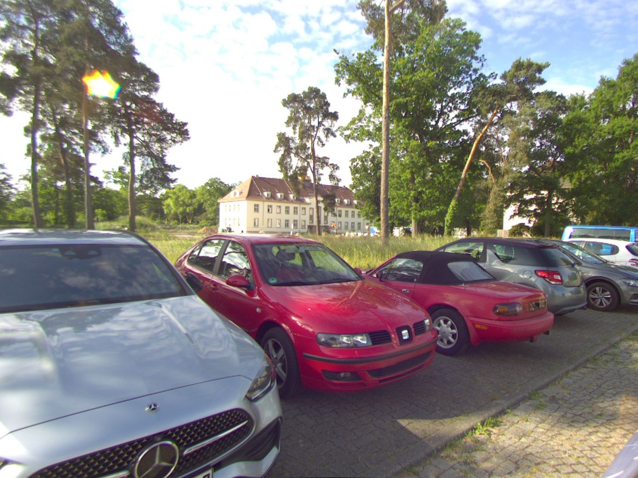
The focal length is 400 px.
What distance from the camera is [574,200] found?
174ft

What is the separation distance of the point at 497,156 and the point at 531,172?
9614 mm

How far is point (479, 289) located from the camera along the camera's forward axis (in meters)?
4.82

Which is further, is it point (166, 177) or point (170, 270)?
point (166, 177)

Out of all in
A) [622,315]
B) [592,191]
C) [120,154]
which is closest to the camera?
[622,315]

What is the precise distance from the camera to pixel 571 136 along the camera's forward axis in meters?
49.1

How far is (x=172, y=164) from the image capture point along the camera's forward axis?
4590 centimetres

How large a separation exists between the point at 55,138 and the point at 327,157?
3250 centimetres

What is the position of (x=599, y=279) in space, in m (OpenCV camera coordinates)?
(6.19, 0.85, 8.54)

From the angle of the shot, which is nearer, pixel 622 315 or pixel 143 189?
pixel 622 315

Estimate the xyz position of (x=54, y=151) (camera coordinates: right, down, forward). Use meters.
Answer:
(-30.00, -9.58, 45.92)

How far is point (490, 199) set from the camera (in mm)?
41832

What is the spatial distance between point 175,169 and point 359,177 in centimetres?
3597

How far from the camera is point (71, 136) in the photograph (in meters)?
47.3

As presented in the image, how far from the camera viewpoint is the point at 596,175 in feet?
189

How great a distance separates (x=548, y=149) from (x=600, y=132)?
348 inches

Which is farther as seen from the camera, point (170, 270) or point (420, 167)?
point (420, 167)

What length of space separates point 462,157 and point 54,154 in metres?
47.4

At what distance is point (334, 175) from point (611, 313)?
168 feet

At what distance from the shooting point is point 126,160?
132 feet

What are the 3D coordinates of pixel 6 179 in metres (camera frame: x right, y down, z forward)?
(-62.50, -11.42, 81.54)

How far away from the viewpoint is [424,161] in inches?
1782

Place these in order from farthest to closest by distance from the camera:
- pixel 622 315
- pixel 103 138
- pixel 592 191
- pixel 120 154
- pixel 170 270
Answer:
1. pixel 592 191
2. pixel 103 138
3. pixel 120 154
4. pixel 622 315
5. pixel 170 270
